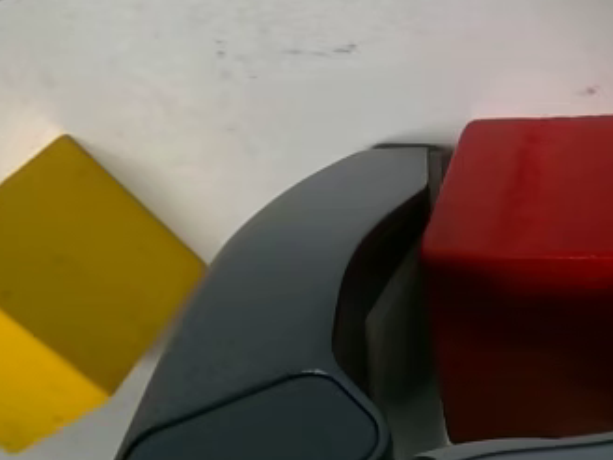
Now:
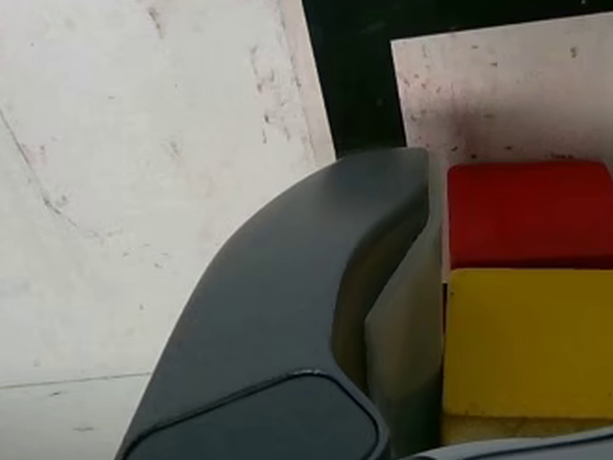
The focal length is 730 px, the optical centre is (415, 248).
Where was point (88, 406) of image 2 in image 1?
out of view
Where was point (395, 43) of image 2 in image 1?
out of view
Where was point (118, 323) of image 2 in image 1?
out of view
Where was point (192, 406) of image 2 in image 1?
on the gripper
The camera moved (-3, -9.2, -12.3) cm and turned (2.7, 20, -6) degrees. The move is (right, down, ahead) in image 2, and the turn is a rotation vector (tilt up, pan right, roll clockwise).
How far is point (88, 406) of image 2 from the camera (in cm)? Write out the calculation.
In image 1: out of view, so can't triangulate
Depth ≈ 22.8 cm
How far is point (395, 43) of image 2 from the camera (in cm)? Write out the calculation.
In image 1: out of view, so can't triangulate
Depth ≈ 16.5 cm
